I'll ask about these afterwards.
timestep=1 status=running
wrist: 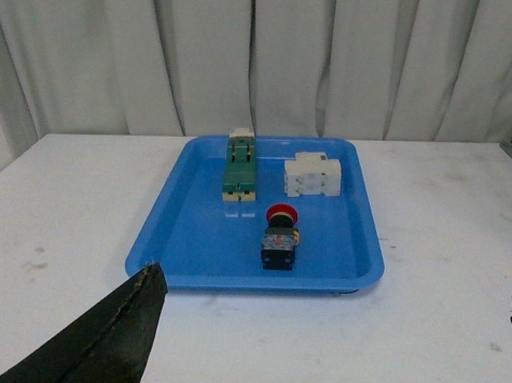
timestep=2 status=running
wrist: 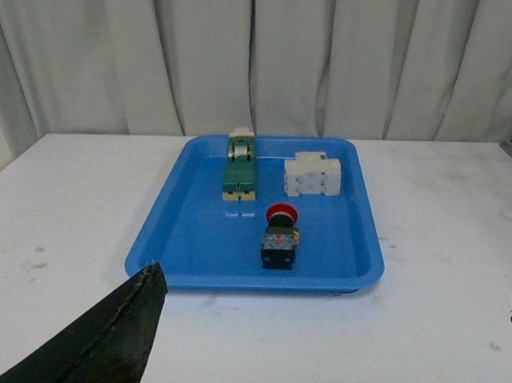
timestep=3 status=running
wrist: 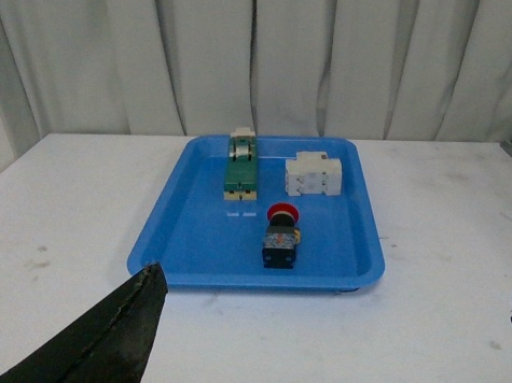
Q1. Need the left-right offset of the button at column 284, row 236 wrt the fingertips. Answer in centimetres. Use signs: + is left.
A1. +1.8

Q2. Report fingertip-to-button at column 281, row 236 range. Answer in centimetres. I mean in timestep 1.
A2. 36.9

